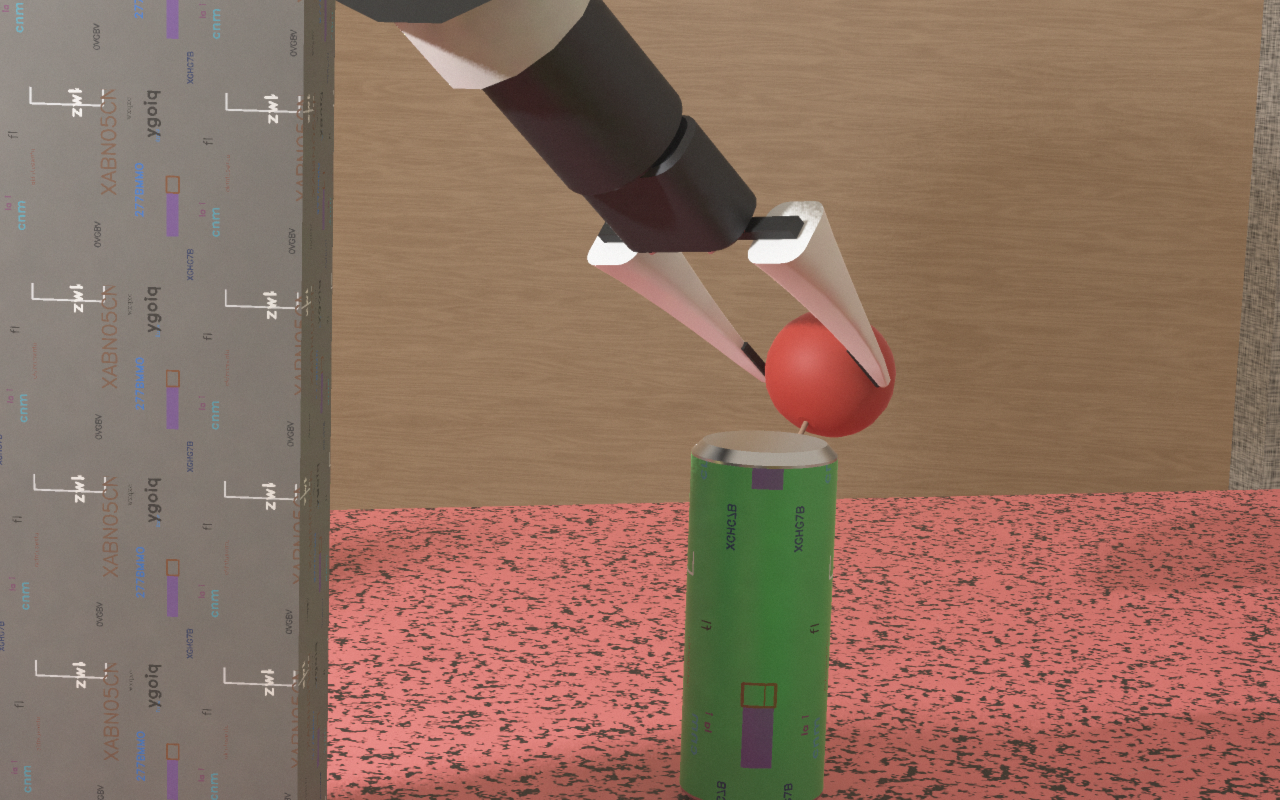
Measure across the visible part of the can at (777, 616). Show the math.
Real size ~ 5.2 cm
Endpoints: (685, 613), (830, 618)
Size in the image = sqrt((830 - 685)**2 + (618 - 613)**2) = 145 px
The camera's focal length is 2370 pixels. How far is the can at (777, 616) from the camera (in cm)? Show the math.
Distance from the camera = focal length * real size / size in the image = 2370 * 5.2 / 145 = 85.0 cm
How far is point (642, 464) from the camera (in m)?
3.347
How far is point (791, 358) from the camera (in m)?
1.063
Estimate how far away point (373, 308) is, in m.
3.364
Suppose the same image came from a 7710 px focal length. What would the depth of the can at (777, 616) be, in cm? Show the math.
Distance from the camera = focal length * real size / size in the image = 7710 * 5.2 / 145 = 276.5 cm
